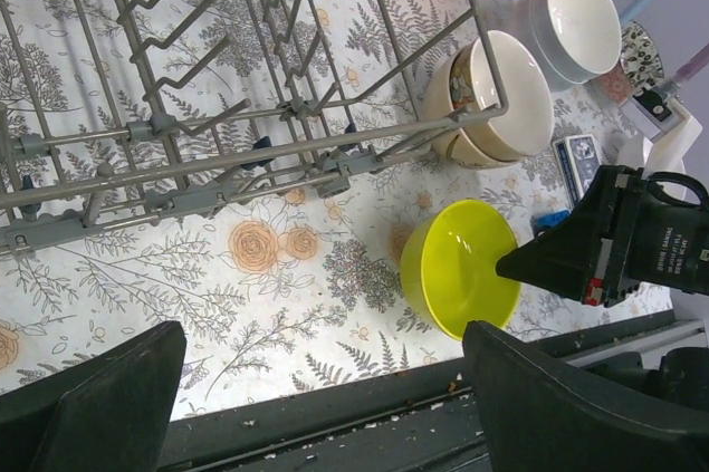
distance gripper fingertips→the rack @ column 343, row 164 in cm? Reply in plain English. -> From the end effector fingertips to the rack @ column 343, row 164 it is 18.0 centimetres.
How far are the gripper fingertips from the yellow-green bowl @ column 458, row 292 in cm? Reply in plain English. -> The distance separating the yellow-green bowl @ column 458, row 292 from the fingertips is 29.9 centimetres.
